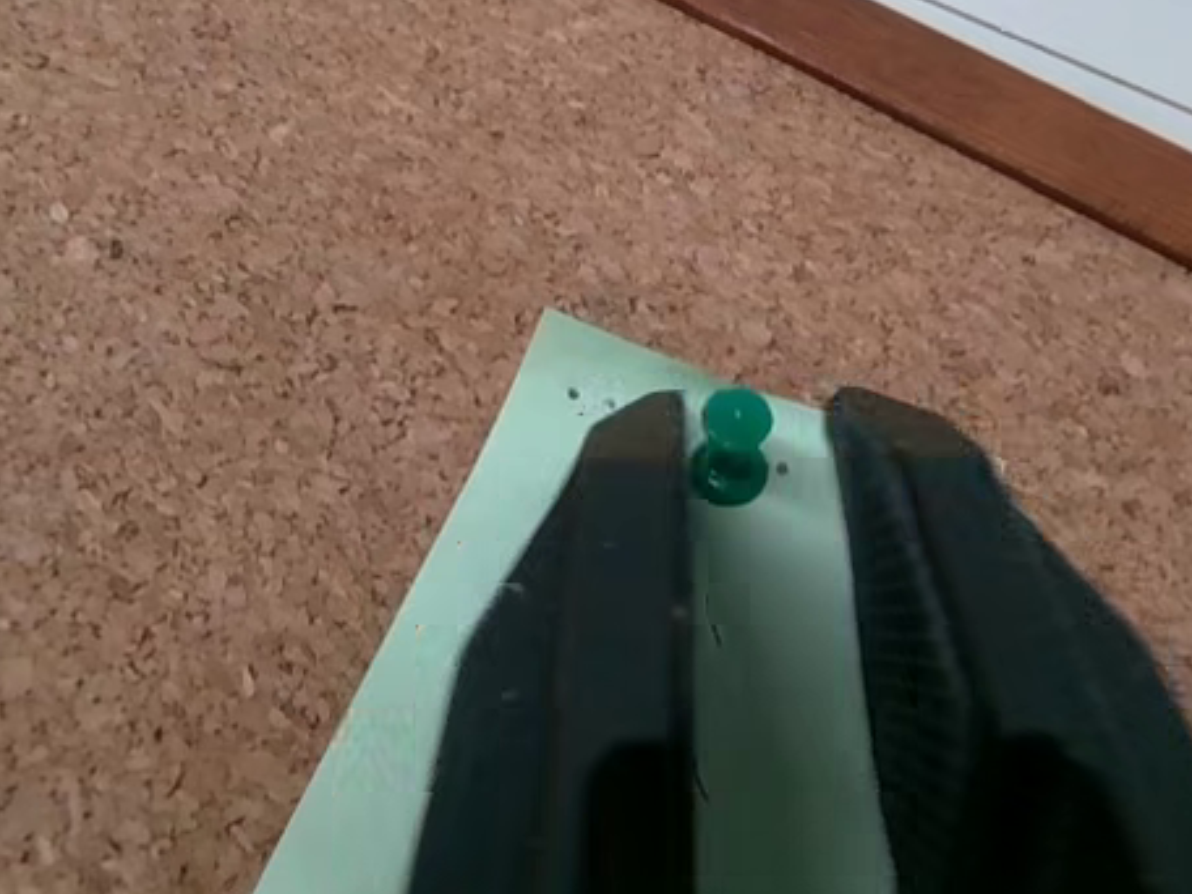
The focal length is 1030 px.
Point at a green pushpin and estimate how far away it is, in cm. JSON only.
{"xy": [738, 440], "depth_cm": 9.9}
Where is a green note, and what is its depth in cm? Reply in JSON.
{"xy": [782, 712], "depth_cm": 9.2}
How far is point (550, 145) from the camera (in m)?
0.13
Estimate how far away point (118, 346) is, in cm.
11.0
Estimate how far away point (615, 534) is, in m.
0.07
